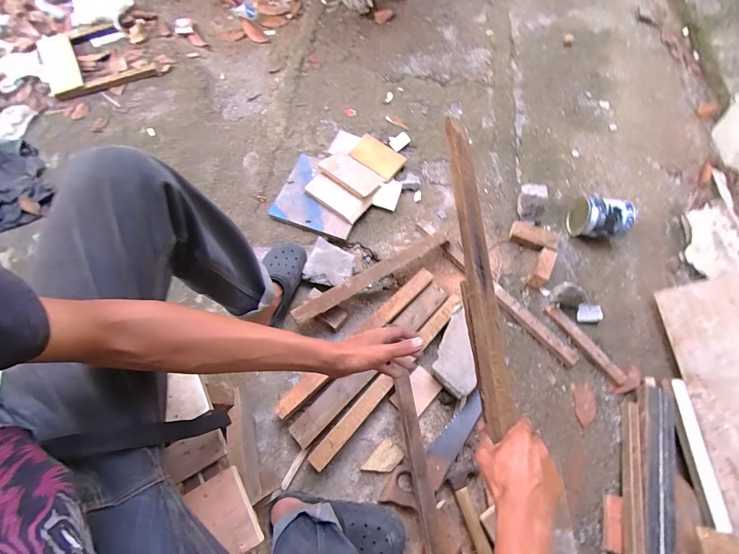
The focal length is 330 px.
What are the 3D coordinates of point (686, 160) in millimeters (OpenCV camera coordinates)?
(1104, -406, 1143)

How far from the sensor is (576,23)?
1501 millimetres

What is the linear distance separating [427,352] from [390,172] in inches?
23.00

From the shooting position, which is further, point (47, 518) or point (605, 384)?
point (605, 384)

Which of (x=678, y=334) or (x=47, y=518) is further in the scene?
(x=678, y=334)

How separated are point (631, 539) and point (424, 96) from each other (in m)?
1.41

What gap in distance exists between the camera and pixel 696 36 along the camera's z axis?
1427 millimetres

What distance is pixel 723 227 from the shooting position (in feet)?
3.30

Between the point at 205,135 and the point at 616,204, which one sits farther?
the point at 205,135

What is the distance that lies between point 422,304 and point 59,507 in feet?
2.36

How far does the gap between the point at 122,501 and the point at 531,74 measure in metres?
1.74

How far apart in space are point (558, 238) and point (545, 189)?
15.7 centimetres

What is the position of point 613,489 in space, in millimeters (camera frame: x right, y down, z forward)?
(532, 462, 714)

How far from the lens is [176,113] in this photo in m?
1.20

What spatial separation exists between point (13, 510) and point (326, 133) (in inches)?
45.47

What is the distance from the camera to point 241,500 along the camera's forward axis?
48.3 centimetres

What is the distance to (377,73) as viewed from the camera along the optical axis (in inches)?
52.58

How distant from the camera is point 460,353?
77.3 cm

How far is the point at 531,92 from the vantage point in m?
1.30

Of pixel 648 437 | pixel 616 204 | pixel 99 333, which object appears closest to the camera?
pixel 99 333

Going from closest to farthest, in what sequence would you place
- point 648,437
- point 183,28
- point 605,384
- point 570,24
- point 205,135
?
point 648,437
point 605,384
point 205,135
point 183,28
point 570,24

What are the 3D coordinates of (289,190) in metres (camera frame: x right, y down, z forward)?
(-0.254, -0.274, 1.036)

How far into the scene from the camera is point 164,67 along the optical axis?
125.8 cm
